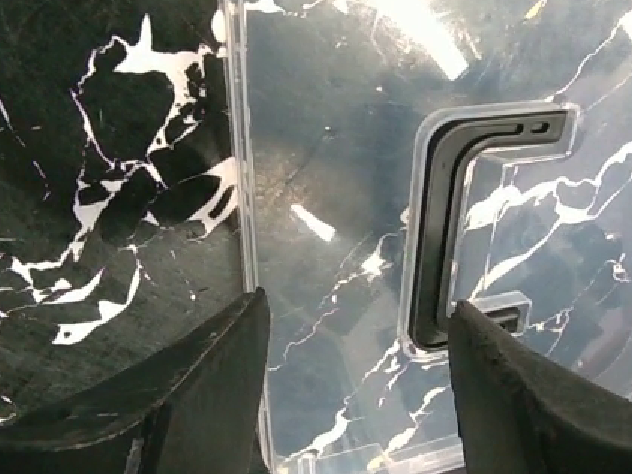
Can you tell how far the surface at column 271, row 450 is from the camera (cm)? Format: JSON

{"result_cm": 22.6}

Tell me how far into the scene the surface at column 592, row 268 sits, measured from the camera. Answer in cm. Format: JSON

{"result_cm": 22.1}

How far away from the viewer does the surface at column 541, row 87 sit (cm)? Format: JSON

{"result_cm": 17.2}

In this image, which is closer: the surface at column 104, row 419 or the surface at column 381, row 78? Format: JSON

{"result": "surface at column 104, row 419"}

Estimate depth: the surface at column 478, row 359. Answer in cm. Format: JSON

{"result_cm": 10.1}

Find the depth of the surface at column 607, row 234. Answer in cm. Format: JSON

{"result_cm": 21.3}

